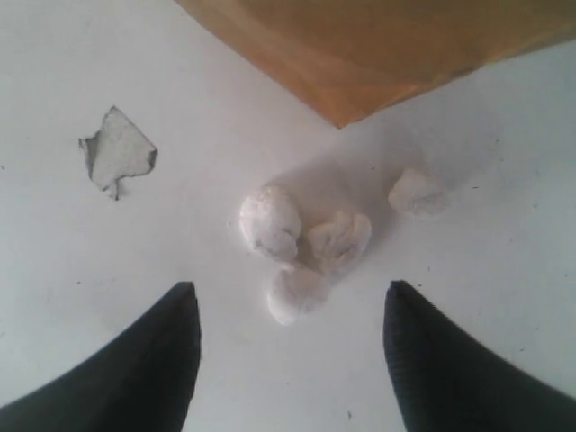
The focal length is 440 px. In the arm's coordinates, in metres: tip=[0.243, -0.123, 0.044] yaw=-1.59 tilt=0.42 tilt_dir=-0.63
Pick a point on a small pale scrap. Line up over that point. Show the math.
Small pale scrap: at (119, 153)
Spot straight below the gripper: (270, 289)
Error right in the picture ≈ -0.047 m
Error up in the picture ≈ 0.044 m
Picture right, in the arm's axes = (cos(yaw), sin(yaw)) = (cos(-1.59), sin(-1.59)) = (-0.019, -1.000)
Picture up, in the arm's axes = (-sin(yaw), cos(yaw)) = (1.000, -0.019)
Move = error right * picture right + error up * picture up = -0.047 * (-0.019, -1.000) + 0.044 * (1.000, -0.019) = (0.045, 0.046) m
Goal = tip + move = (0.243, -0.123) + (0.045, 0.046) = (0.288, -0.077) m
Length of the move = sqrt(0.045^2 + 0.046^2) = 0.064 m
Lined up to begin with (within 0.02 m)? 0.064 >= 0.02, so no
